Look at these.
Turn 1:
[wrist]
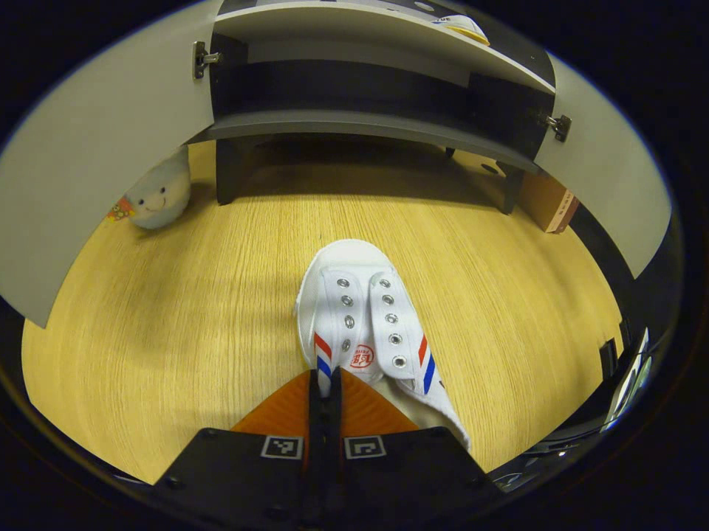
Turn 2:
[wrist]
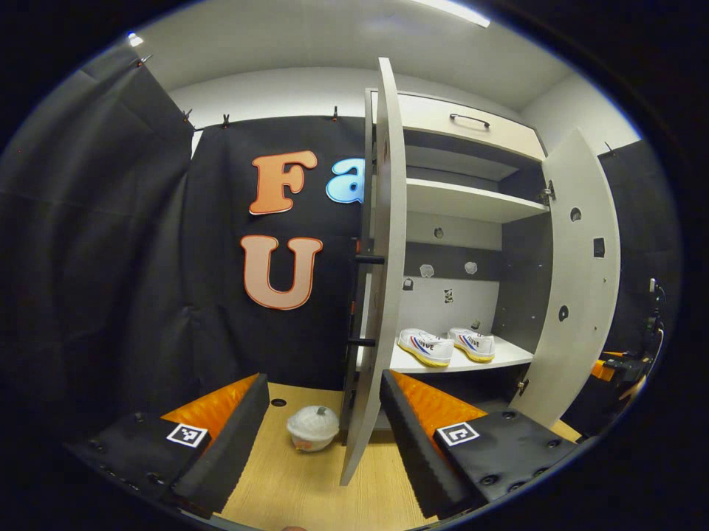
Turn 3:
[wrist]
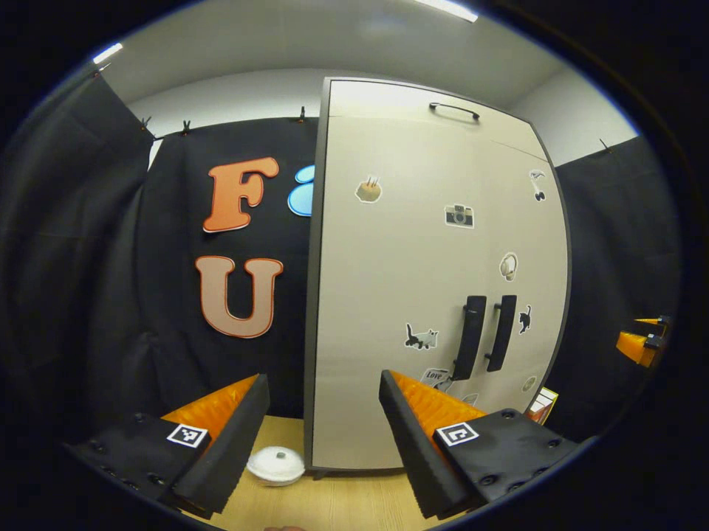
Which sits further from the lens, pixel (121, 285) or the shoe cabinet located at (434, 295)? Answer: pixel (121, 285)
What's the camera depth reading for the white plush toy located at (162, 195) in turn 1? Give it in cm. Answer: 19.5 centimeters
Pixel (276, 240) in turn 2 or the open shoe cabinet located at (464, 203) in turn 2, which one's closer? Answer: the open shoe cabinet located at (464, 203) in turn 2
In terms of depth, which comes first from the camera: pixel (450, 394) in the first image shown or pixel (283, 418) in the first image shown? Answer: pixel (283, 418) in the first image shown
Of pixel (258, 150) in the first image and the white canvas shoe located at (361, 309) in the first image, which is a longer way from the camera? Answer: pixel (258, 150) in the first image
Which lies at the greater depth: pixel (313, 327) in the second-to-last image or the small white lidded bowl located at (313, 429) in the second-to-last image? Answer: pixel (313, 327) in the second-to-last image
